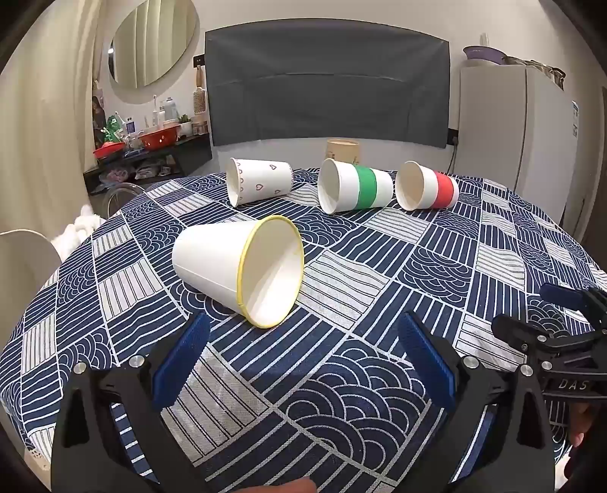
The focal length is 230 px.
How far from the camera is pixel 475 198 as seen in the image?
0.382 metres

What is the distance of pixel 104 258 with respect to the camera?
232 millimetres

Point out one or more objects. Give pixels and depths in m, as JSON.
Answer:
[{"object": "blue patterned tablecloth", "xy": [360, 341], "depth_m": 0.149}]

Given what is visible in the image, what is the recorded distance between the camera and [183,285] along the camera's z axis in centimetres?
19.7

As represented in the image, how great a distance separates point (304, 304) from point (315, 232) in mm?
109

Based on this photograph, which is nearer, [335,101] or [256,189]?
[256,189]

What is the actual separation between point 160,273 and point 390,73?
3.719 ft

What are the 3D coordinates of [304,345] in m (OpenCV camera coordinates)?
(0.001, 0.067, 0.148)

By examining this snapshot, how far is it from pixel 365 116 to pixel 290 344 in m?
1.046

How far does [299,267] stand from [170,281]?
129 mm

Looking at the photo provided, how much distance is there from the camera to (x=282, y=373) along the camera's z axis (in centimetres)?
13.0

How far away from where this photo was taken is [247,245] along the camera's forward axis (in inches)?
4.94

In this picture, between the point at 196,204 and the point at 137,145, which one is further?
the point at 137,145

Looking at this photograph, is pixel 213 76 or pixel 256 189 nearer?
pixel 256 189

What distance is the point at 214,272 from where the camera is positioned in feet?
0.452

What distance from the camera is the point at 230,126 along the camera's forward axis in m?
0.949

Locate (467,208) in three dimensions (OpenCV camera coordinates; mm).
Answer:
(302, -70, 343)

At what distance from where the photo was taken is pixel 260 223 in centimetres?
13.3
